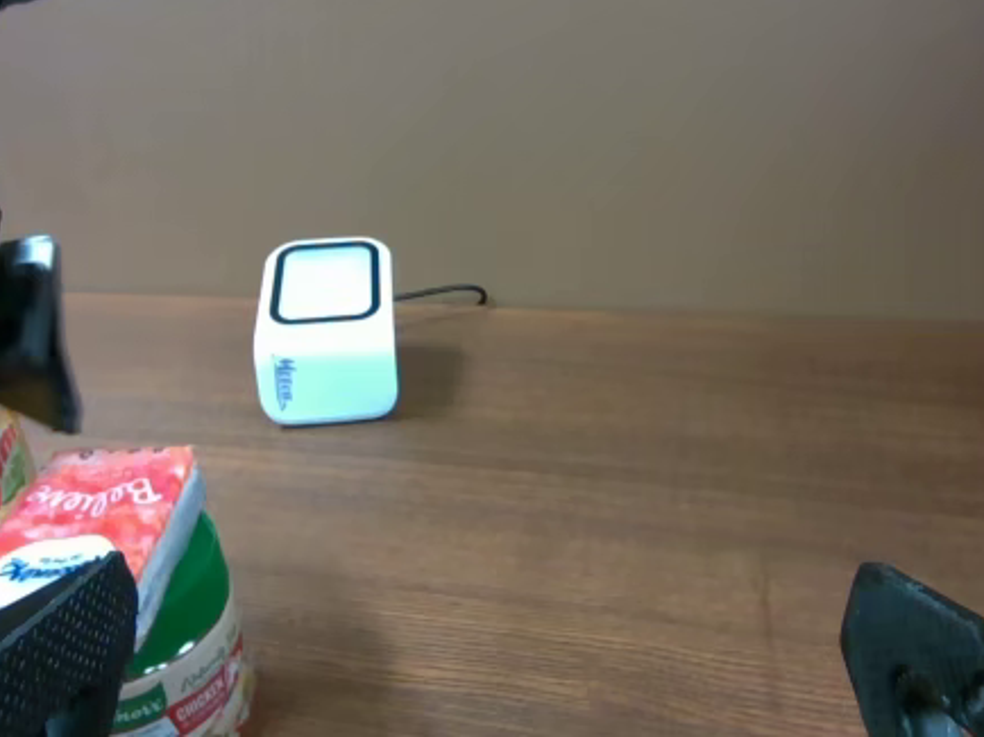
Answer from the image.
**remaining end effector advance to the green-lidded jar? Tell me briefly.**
That'd be 9.9 cm.

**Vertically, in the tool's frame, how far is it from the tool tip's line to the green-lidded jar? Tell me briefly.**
I'd say 14.1 cm down.

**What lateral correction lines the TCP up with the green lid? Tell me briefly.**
Should be 10.0 cm to the left.

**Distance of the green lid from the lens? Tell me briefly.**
The green lid sits about 24.7 cm away.

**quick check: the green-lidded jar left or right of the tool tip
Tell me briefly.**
Left, I think.

